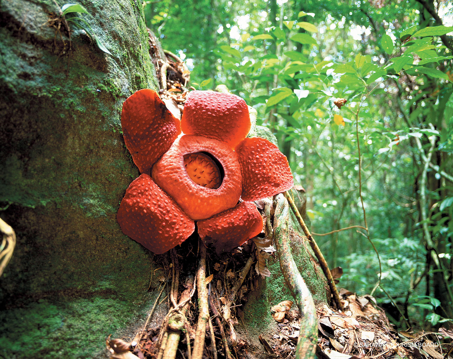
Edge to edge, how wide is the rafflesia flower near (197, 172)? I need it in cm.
59.3
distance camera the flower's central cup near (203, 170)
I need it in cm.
108.9
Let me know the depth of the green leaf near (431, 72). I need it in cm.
141.1
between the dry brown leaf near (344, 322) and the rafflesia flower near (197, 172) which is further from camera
dry brown leaf
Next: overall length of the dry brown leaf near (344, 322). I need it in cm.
12.8
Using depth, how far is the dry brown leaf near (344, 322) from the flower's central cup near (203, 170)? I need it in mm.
847
